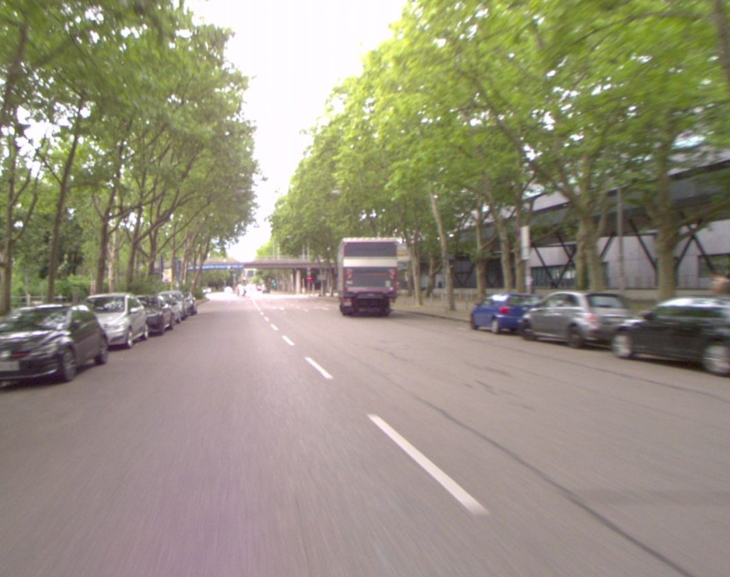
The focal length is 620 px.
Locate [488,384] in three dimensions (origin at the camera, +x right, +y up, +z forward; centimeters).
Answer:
(185, -157, 1089)

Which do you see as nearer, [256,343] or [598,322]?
[598,322]

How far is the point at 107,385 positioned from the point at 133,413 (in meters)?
2.99

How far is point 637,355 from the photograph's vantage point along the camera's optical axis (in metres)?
14.1

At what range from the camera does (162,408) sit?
836cm

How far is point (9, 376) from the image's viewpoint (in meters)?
9.53

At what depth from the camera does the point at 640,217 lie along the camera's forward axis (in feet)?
153

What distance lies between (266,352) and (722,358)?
29.5ft

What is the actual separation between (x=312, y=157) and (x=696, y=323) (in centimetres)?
3248

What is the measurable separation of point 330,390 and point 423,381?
1796mm

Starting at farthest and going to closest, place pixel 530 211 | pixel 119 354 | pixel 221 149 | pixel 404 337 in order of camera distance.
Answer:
pixel 530 211
pixel 221 149
pixel 404 337
pixel 119 354

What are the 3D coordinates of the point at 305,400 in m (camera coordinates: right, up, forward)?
(-0.95, -1.61, 8.99)

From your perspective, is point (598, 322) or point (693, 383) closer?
point (693, 383)

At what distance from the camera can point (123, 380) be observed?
1122 cm

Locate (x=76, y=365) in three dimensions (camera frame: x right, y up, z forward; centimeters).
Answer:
(-552, -146, 1091)

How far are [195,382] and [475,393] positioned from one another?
470cm

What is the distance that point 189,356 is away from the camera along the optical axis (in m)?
14.8

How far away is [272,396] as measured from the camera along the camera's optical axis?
30.3 feet

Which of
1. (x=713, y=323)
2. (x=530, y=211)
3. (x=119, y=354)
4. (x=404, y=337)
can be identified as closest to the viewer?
(x=713, y=323)

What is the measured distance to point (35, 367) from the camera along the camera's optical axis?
9.65m

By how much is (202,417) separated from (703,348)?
9.18 metres

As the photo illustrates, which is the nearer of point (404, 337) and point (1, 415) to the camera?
point (1, 415)

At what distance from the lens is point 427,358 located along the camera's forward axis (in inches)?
564
